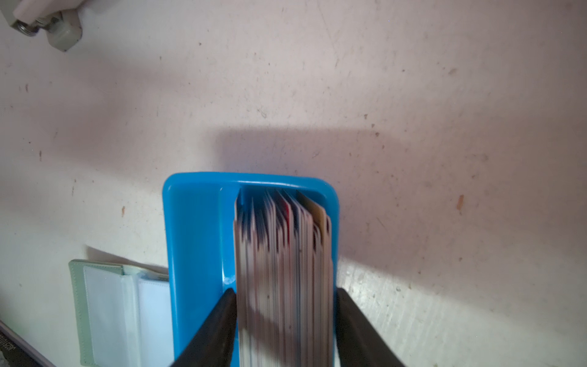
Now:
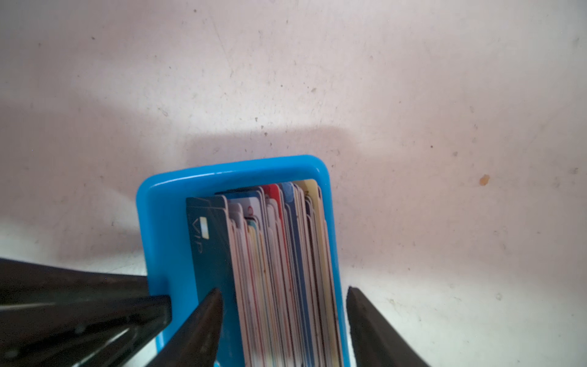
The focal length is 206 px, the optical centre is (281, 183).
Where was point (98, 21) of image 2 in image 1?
[204, 24]
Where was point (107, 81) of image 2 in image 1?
[212, 85]
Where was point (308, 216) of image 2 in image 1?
moved
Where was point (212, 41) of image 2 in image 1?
[315, 25]
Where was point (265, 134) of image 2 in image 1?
[376, 135]
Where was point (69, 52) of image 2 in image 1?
[182, 60]
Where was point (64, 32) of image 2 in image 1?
[177, 42]
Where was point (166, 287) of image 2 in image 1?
moved
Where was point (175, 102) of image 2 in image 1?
[274, 102]
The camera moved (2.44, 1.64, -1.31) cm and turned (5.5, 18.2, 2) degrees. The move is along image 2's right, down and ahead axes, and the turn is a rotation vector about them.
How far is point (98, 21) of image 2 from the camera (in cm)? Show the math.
Match in image 1: (204, 24)
Lens distortion: small, but non-square pixels can throw off triangulation
Depth ≈ 13.7 cm
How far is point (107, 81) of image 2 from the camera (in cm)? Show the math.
Match in image 1: (212, 85)
Lens distortion: small, but non-square pixels can throw off triangulation
Depth ≈ 13.7 cm
